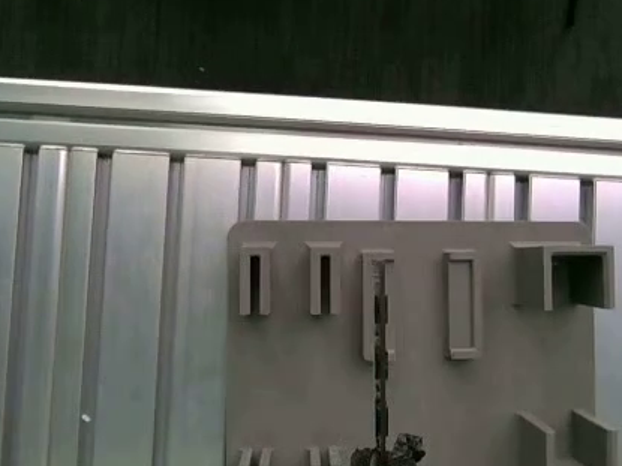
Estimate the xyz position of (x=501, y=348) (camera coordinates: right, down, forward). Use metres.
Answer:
(0.106, 0.064, 0.327)

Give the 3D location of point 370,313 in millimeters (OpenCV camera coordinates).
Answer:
(32, 43, 316)

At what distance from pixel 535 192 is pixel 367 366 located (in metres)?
0.139

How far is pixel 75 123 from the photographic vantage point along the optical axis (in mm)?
329

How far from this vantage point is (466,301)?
0.318 meters

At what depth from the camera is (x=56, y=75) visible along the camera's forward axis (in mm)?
1118

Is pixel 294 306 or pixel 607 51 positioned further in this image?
pixel 607 51

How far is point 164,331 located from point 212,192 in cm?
8.0

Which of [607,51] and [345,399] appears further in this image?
[607,51]

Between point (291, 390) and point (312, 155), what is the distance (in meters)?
0.130

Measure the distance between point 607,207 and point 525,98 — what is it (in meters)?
0.864

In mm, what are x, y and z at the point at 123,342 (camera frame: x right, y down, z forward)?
(-101, 59, 328)

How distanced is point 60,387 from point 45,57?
960mm

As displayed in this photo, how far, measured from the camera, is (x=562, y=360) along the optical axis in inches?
12.91

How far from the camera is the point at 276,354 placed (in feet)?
1.061

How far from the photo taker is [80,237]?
32.9 cm

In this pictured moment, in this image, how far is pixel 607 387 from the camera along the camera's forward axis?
335 mm

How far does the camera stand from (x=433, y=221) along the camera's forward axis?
0.329 metres

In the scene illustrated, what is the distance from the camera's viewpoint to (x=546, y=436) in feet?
0.945

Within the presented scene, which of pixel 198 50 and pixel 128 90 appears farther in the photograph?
pixel 198 50

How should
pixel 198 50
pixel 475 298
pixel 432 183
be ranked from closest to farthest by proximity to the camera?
1. pixel 475 298
2. pixel 432 183
3. pixel 198 50

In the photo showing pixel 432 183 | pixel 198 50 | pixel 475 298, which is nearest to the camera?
pixel 475 298

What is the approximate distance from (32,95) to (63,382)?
0.513 ft
